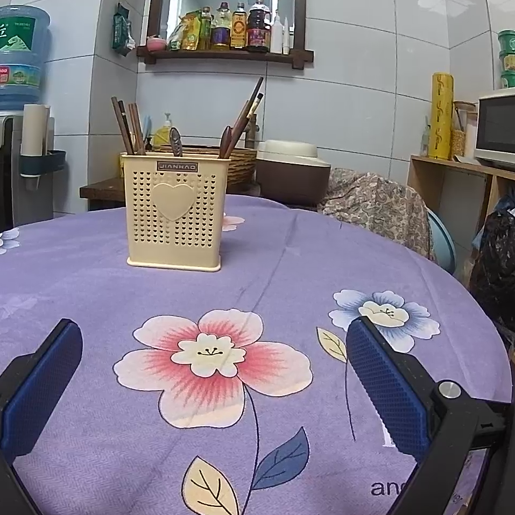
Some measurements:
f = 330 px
width check, the cream perforated utensil holder at column 176, row 197 vs 30 cm: is it wider
(yes/no)
no
The purple flowered cloth at column 212, row 437 and the cream perforated utensil holder at column 176, row 197: which of them is farther from the lens?
cream perforated utensil holder
